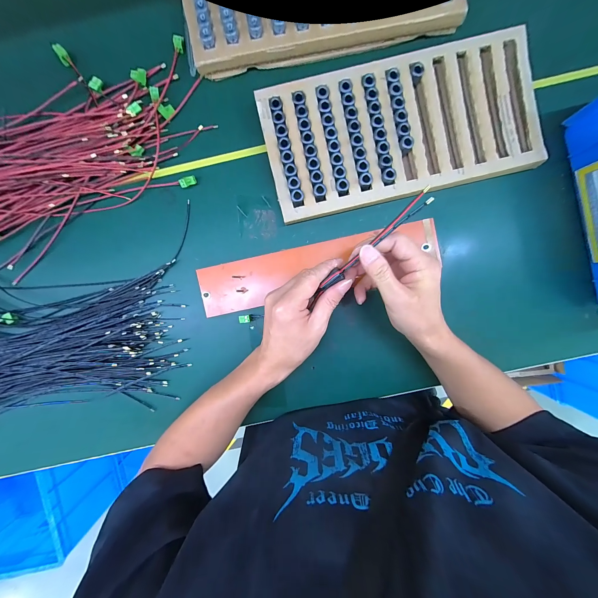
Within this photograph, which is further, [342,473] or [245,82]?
[245,82]

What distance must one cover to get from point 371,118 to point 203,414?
0.439m

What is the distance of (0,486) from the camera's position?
846 millimetres

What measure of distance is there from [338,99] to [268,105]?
9.3 centimetres

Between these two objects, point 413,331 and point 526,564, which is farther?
point 413,331

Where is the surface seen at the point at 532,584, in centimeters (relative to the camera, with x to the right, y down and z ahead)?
(14.8, 18.0, 15.9)

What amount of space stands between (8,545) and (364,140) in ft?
5.104

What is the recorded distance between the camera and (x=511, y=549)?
177 mm

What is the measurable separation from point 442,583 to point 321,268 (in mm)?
251

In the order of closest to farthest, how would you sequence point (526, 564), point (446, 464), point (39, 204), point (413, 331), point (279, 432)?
point (526, 564) → point (446, 464) → point (413, 331) → point (279, 432) → point (39, 204)

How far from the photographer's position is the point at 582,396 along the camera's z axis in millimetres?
785

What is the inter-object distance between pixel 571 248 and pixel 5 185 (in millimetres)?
797

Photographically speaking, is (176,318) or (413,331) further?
(176,318)

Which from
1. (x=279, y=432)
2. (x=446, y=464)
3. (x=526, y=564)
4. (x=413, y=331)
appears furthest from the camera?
(x=279, y=432)

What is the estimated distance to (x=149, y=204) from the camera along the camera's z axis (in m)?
0.372

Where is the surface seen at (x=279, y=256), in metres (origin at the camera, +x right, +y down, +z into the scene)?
(-0.028, -0.061, 0.364)

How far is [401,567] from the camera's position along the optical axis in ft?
0.525

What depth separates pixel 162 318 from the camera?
1.241ft

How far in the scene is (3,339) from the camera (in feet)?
1.182

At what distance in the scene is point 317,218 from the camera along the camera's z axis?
35.4 centimetres

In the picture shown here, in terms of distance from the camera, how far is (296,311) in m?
0.265

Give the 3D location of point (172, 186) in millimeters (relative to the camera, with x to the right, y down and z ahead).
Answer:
(-185, -165, 369)

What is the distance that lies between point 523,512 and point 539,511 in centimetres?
1.3
